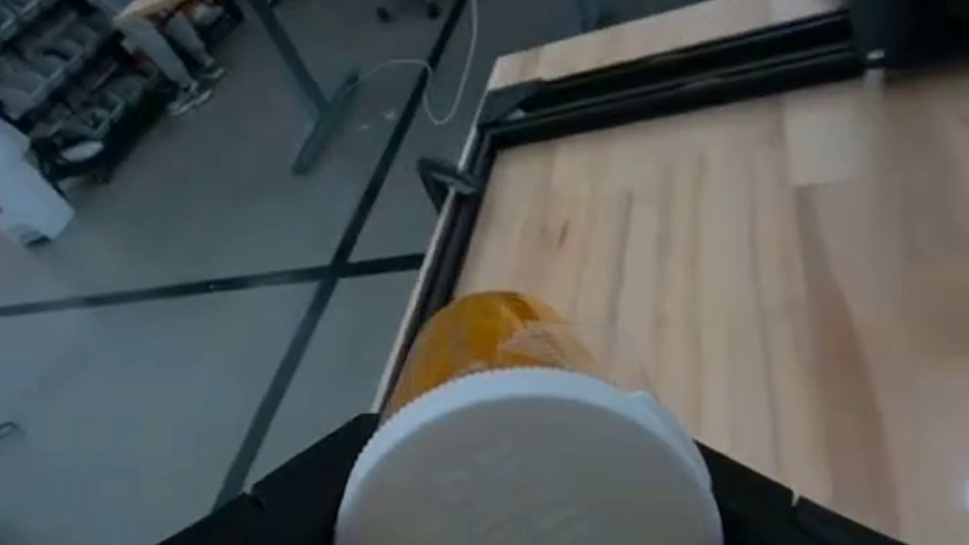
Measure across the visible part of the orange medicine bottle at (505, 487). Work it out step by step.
Real size ~ 4.0 cm
Endpoints: (347, 487), (710, 487)
Size in the image = 710 - 347 = 363 px
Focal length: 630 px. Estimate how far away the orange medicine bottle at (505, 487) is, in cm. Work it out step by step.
Depth = focal length * real size / size in the image = 630 * 4.0 / 363 = 6.9 cm
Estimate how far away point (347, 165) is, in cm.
257.6
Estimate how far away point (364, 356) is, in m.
1.800
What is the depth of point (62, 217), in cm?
348.1
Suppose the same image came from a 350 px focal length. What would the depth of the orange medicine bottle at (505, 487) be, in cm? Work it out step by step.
Depth = focal length * real size / size in the image = 350 * 4.0 / 363 = 3.9 cm
